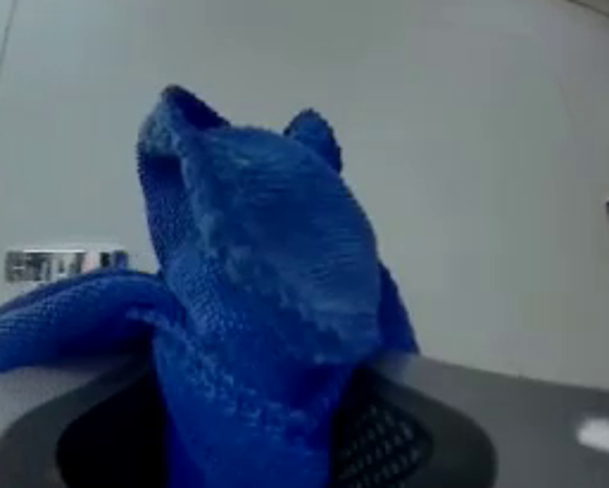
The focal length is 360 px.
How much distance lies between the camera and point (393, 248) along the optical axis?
0.14 meters

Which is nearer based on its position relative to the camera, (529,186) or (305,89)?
(305,89)

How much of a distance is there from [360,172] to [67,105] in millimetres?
116

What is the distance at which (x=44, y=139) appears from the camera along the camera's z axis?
102 millimetres

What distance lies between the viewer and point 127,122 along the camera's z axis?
0.11 metres

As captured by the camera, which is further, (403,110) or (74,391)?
(403,110)

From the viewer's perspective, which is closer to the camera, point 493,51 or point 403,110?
point 403,110

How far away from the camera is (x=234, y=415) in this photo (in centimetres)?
8.0

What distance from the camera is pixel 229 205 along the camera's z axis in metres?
0.07

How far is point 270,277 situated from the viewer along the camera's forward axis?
0.07 m

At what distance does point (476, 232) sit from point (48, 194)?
17.3cm

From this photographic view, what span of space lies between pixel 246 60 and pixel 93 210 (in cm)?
8.2

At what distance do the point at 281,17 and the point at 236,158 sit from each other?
9.7cm

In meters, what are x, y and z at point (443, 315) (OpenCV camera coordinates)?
(0.057, 0.030, 0.152)

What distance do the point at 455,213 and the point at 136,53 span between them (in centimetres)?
14.8

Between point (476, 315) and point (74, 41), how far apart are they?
0.663 feet

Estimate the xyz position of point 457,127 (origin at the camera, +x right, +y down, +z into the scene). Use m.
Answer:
(0.072, -0.050, 0.159)

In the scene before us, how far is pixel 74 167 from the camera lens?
0.347 feet

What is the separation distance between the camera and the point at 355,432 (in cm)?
9.2

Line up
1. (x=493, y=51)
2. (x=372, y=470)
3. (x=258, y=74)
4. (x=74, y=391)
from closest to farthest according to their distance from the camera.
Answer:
(x=74, y=391) → (x=372, y=470) → (x=258, y=74) → (x=493, y=51)

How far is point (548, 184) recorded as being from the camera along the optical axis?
17.8 cm

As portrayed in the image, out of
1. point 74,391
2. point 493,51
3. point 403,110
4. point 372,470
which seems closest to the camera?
point 74,391

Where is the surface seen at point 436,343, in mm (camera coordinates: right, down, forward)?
(54, 41, 151)
